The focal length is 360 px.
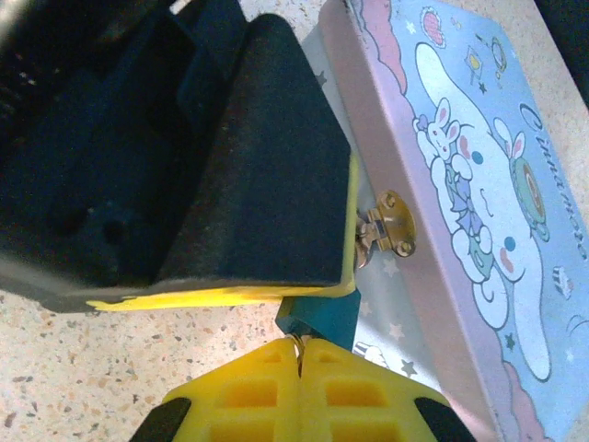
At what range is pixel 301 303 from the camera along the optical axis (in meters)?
0.092

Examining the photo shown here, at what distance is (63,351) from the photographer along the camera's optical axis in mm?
124

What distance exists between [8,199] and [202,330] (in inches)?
4.66

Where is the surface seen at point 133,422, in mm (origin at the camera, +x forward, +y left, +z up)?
(129, 58, -71)

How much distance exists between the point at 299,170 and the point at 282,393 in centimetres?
4.1

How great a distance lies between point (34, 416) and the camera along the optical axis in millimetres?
116

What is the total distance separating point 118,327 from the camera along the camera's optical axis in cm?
13.4

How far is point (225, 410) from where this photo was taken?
61 millimetres

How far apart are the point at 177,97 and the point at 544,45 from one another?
0.518 metres

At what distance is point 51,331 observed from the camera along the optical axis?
0.405 feet

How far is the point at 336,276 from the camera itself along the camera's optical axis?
71 millimetres

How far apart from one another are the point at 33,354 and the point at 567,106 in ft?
1.734

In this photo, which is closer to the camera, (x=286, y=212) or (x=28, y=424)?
(x=286, y=212)

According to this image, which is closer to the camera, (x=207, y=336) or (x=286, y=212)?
(x=286, y=212)

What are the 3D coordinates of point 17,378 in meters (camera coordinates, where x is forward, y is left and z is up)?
(0.116, 0.090, -0.050)

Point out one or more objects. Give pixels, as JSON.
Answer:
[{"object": "pastel tin", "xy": [542, 312]}, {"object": "white cartoon character", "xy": [459, 119]}]

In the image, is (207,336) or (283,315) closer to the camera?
(283,315)

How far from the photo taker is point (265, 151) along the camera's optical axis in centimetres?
5.8
